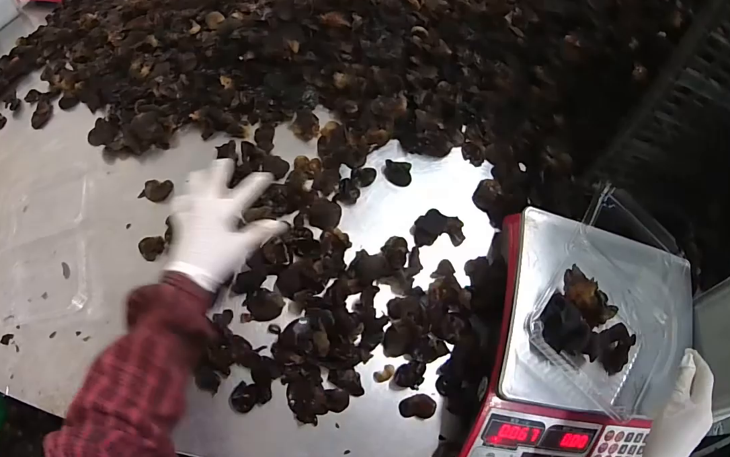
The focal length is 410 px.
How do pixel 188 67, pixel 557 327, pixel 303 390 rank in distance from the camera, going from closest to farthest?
1. pixel 557 327
2. pixel 303 390
3. pixel 188 67

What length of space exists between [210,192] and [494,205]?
0.390 m

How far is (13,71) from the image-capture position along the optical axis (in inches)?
24.36

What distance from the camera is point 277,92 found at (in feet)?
2.031

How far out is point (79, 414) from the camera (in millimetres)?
279

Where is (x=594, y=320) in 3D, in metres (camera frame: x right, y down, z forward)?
(0.264, 0.103, 0.409)

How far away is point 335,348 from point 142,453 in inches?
9.68

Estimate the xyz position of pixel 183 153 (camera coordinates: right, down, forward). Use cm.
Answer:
(-28.5, -11.9, 60.3)

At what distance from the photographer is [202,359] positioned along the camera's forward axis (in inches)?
17.33

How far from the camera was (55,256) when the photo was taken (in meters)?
0.488

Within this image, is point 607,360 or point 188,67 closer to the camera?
point 607,360

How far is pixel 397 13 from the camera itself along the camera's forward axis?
24.21 inches

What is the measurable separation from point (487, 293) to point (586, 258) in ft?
0.442

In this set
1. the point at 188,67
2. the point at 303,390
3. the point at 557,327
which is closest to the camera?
the point at 557,327

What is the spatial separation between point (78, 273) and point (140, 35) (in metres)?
0.411

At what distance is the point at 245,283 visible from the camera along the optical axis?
50.4cm

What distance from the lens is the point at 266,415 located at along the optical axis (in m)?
0.444

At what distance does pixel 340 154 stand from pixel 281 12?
0.269m

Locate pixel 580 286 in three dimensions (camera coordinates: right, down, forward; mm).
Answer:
(231, 62, 392)

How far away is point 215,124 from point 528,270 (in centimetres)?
49.0

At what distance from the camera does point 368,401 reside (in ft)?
1.529

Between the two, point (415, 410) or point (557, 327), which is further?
point (415, 410)
